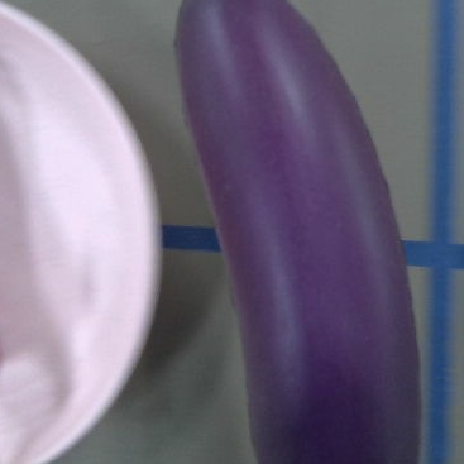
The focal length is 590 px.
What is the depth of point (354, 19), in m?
0.24
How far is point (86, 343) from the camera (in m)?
0.24
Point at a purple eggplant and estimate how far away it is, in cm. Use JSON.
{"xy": [299, 196], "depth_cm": 11.6}
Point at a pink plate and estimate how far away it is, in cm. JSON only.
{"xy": [57, 171], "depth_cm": 24.1}
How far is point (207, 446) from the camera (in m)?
0.24
